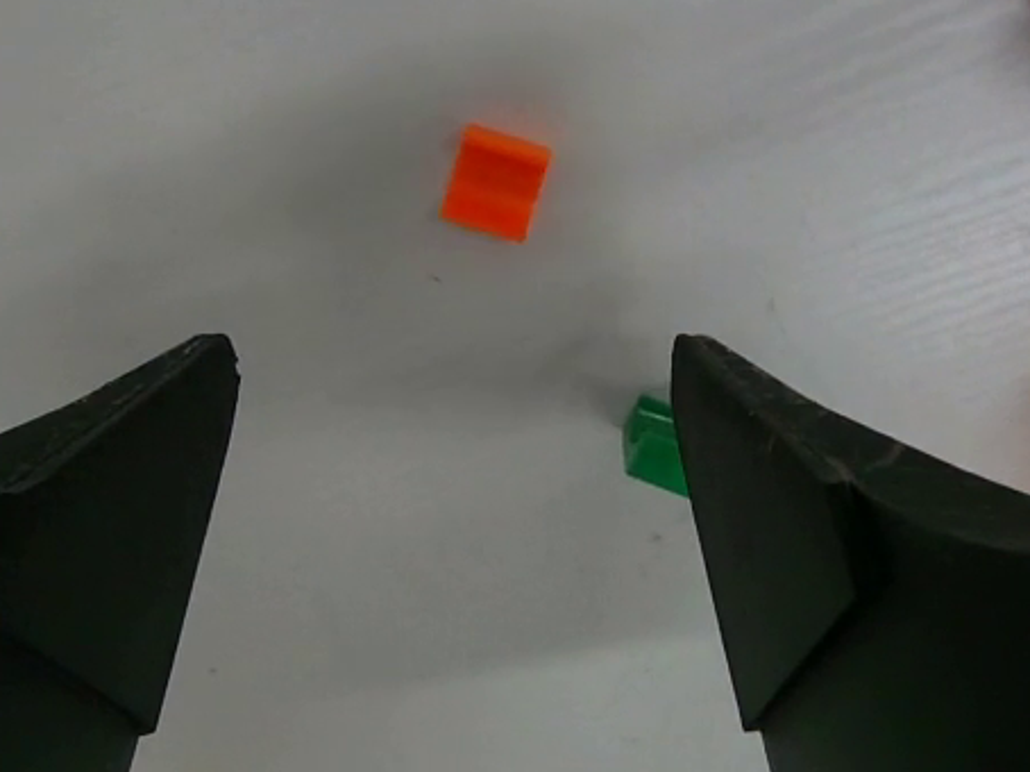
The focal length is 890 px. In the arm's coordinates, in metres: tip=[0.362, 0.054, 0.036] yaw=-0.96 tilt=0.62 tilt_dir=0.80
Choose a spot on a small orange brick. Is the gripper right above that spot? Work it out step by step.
Small orange brick: at (495, 180)
Where the gripper would land: (466, 309)
Error right in the image ≈ 0.007 m
Error up in the image ≈ 0.026 m
Image right, in the arm's axes = (cos(yaw), sin(yaw)) = (cos(-0.96), sin(-0.96)) = (0.574, -0.819)
Image up, in the arm's axes = (-sin(yaw), cos(yaw)) = (0.819, 0.574)
Move = error right × image right + error up × image up = 0.007 × (0.574, -0.819) + 0.026 × (0.819, 0.574) = (0.025, 0.009) m
New position = tip + move = (0.362, 0.054) + (0.025, 0.009) = (0.387, 0.063) m
Distance to move = √(0.025² + 0.009²) = 0.027 m
Lined up (within 0.02 m)? 0.027 ≥ 0.02, so no
